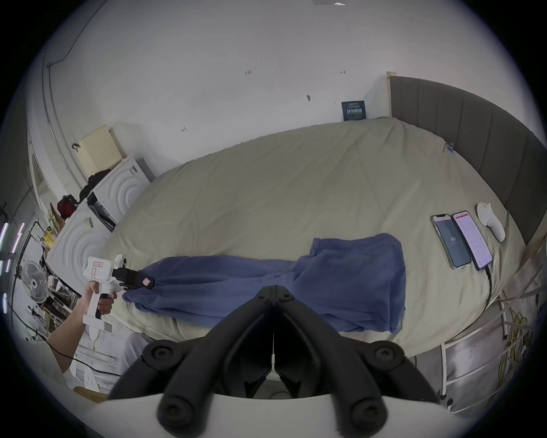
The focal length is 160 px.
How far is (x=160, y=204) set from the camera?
2.364 feet

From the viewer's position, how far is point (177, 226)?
0.525 meters

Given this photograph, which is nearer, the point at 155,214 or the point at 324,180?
the point at 324,180

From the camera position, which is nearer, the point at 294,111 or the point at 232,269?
the point at 232,269

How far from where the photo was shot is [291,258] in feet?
1.069

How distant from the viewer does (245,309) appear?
7.6 cm

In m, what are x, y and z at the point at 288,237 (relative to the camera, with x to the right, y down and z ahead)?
(0.034, 0.042, 0.363)

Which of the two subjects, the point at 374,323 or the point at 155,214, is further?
the point at 155,214

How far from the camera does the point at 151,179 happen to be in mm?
1428

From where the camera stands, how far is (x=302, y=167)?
54.8cm

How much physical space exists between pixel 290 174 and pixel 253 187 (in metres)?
0.133

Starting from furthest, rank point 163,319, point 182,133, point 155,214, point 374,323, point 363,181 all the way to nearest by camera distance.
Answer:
point 182,133, point 155,214, point 363,181, point 163,319, point 374,323

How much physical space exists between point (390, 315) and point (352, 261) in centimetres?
11.4

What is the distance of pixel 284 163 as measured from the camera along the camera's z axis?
1.987 ft

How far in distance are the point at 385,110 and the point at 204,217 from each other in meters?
1.367

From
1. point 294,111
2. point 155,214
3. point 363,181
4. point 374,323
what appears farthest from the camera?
point 294,111

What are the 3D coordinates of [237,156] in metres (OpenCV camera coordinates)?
(-0.203, -0.348, 0.843)

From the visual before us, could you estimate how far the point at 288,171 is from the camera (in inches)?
21.81

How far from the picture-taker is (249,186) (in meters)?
0.558

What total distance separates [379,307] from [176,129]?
61.99 inches

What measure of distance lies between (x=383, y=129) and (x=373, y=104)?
0.446 metres

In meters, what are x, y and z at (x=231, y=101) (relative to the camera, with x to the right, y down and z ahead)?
(-0.301, -0.827, 0.924)

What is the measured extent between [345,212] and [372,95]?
1.090 m
